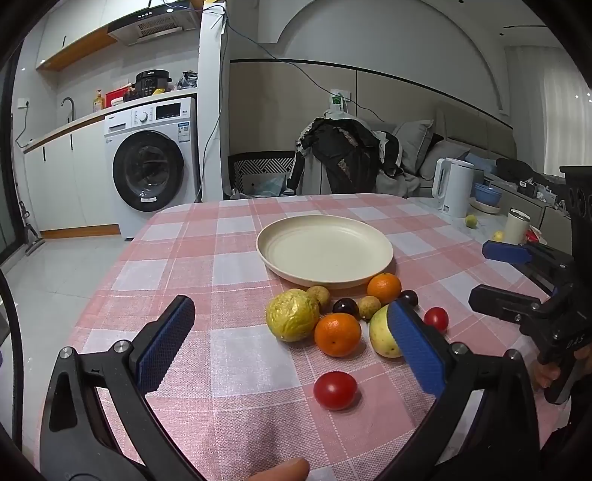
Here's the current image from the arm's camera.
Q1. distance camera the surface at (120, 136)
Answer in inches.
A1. approx. 36.1 in

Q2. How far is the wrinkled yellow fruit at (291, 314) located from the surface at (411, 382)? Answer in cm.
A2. approx. 12.4 cm

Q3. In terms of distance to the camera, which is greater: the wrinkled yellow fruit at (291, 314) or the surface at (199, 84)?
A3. the surface at (199, 84)

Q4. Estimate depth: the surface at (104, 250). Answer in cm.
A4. approx. 112.7 cm

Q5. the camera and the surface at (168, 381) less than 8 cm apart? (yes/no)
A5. no

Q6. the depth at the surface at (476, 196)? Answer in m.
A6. approx. 0.872 m

